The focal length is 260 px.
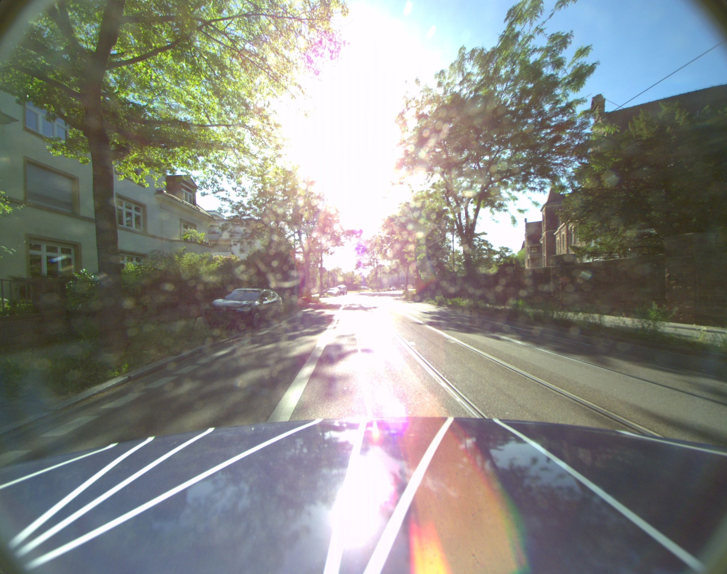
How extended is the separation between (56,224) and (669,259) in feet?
78.9

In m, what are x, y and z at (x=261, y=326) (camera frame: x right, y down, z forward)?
(-4.74, 1.66, 11.72)

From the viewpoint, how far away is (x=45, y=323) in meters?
6.86

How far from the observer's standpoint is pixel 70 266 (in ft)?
40.5

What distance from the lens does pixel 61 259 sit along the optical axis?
11831 millimetres

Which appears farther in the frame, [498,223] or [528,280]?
[498,223]

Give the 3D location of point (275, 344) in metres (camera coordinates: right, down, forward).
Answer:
(-2.81, 1.70, 8.03)

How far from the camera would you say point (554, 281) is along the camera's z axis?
13.1 metres

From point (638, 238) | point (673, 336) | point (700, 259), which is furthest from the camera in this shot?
point (638, 238)

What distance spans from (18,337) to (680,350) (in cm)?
1555

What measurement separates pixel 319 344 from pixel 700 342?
9.00 m

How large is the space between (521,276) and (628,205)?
5682 millimetres

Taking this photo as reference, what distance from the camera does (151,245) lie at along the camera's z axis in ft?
55.3

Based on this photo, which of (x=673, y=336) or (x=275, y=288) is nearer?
(x=673, y=336)

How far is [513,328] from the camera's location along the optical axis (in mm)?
9811

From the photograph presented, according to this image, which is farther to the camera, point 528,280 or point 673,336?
point 528,280

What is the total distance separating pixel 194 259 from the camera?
17531mm

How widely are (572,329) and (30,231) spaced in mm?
21052

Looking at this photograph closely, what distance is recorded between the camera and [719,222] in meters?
10.6

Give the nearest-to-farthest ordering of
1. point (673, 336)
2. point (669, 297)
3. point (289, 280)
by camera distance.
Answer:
point (673, 336), point (669, 297), point (289, 280)

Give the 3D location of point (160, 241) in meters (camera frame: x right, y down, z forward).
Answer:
(-14.12, -3.33, 17.59)

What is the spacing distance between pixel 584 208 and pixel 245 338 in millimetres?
18292

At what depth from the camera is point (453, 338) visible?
8146mm
